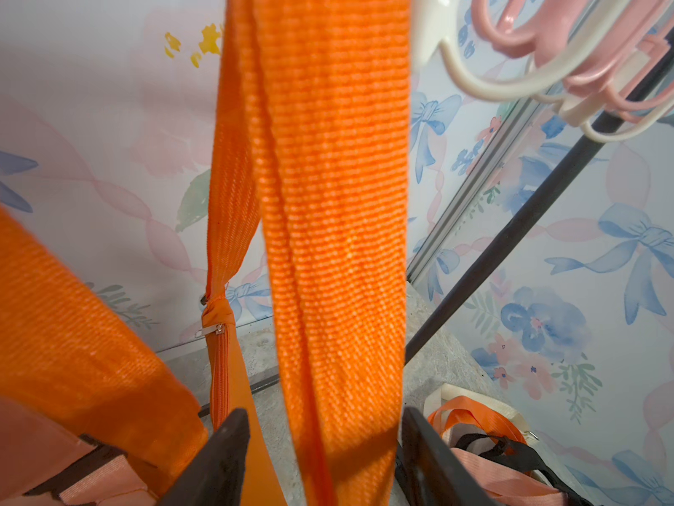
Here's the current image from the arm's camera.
measured distance the surface at (584, 34) to the surface at (418, 344): 35.1 cm
farther from camera (the surface at (54, 171) vs the surface at (262, 288)): The surface at (262, 288)
range to the surface at (233, 459): 7.6 cm
dist the surface at (54, 171) to the surface at (549, 362): 83.3 cm
sensor-to-surface at (418, 344) distance: 38.5 cm
range the surface at (439, 392) to the surface at (233, 459): 55.3 cm
the surface at (584, 34) depth: 8.1 cm
